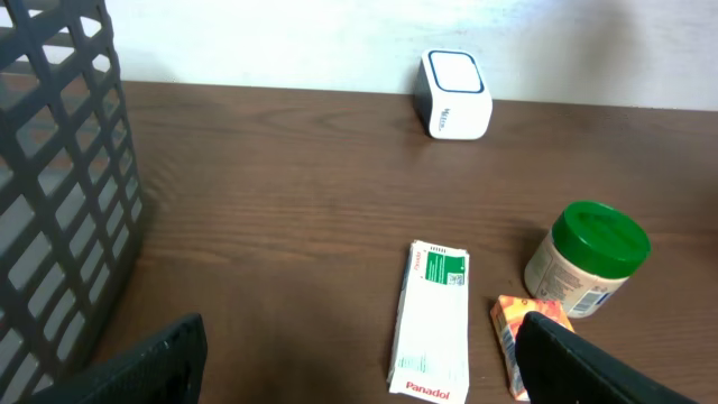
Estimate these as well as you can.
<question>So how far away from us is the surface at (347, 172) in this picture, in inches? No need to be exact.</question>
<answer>17 in</answer>
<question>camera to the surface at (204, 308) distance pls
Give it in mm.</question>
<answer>289 mm</answer>
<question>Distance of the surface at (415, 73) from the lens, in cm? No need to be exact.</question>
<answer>61 cm</answer>
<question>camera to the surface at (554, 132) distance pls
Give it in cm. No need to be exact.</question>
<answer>58 cm</answer>
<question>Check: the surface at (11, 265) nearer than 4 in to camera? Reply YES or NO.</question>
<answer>NO</answer>
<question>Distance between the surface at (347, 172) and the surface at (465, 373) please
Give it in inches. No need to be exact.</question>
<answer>10 in</answer>
